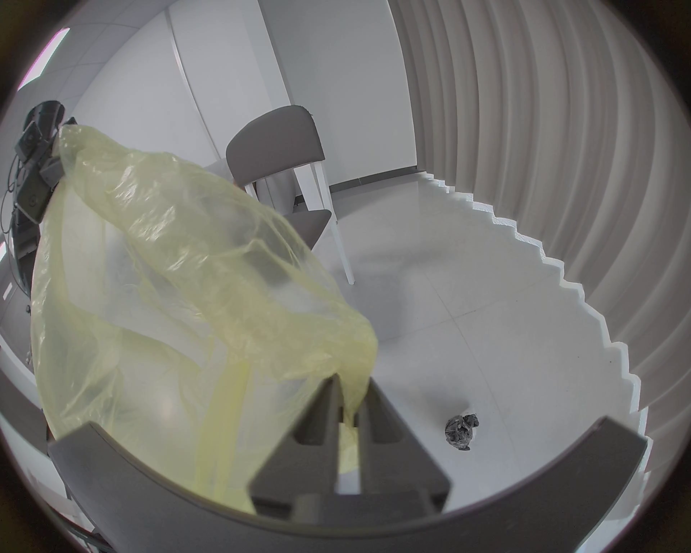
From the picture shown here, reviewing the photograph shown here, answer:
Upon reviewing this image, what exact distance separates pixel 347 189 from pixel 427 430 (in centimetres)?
215.9

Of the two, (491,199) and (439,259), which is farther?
(491,199)

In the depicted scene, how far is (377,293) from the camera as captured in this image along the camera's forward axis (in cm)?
89.0

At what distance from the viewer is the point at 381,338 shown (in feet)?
2.374

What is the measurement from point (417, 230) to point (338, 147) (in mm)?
1290

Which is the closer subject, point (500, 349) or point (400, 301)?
point (500, 349)

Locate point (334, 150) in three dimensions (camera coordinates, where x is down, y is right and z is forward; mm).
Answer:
(-1316, -122, 1732)

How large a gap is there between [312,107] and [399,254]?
166.9 cm

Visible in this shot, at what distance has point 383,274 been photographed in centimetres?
96.8

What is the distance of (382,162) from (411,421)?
2217 millimetres

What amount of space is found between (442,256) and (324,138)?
5.371 feet

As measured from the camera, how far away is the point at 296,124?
0.469 metres

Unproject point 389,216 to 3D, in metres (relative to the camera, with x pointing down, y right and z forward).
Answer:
(-0.458, 0.335, 1.379)

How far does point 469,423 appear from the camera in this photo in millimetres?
328

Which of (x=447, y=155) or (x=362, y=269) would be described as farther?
(x=447, y=155)

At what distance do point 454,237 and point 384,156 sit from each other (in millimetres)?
1352

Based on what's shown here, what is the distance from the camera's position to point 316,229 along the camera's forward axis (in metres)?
0.559

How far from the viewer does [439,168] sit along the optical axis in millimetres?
1543

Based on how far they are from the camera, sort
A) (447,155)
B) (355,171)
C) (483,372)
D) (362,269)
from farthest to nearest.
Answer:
(355,171)
(447,155)
(362,269)
(483,372)

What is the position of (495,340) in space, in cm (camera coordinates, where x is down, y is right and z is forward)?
(24.3, 57.5, 57.9)

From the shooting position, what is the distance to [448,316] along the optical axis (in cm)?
71.0

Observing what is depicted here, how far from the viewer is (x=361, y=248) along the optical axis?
1.171 metres

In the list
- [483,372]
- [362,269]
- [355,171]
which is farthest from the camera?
[355,171]
